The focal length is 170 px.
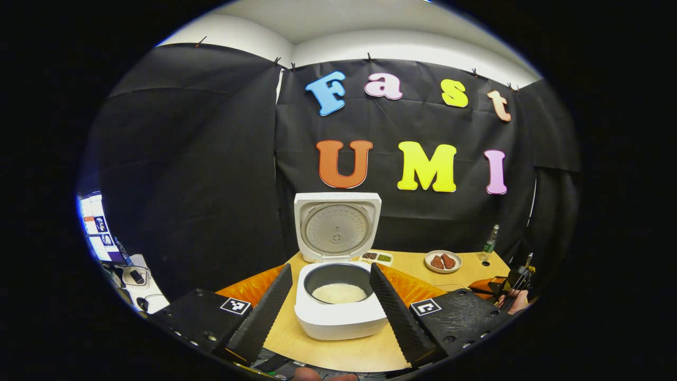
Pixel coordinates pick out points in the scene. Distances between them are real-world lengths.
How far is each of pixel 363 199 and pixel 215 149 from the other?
0.693 metres

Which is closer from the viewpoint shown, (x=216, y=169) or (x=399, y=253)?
(x=216, y=169)

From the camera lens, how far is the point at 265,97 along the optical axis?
773 millimetres

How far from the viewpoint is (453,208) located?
0.749 meters

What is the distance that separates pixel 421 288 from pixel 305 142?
37.18 inches

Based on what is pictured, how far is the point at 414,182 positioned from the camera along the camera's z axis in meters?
0.806

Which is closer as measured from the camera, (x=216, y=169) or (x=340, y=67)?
(x=216, y=169)

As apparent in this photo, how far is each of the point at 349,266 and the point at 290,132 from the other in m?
0.843

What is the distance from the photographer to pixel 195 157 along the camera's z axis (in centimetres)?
51.9

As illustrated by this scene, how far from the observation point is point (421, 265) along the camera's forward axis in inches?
23.97

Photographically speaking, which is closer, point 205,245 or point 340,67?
point 205,245

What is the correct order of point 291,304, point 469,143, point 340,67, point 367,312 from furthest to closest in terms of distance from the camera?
point 340,67 > point 469,143 > point 291,304 > point 367,312

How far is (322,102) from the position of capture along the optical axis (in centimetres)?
85.0

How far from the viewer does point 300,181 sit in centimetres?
94.0

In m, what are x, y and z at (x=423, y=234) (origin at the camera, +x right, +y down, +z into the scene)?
(0.473, 0.259, 0.807)

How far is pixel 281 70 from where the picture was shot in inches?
32.48

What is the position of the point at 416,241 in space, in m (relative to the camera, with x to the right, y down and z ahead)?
(0.437, 0.301, 0.820)

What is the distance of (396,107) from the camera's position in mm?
762

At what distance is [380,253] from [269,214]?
25.90 inches

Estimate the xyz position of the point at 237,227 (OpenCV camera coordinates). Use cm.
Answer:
(-51.3, 20.1, 74.1)

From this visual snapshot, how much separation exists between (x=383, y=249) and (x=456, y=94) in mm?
1111

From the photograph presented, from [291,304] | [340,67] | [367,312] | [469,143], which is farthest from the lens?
[340,67]

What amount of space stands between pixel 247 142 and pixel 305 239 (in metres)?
0.657
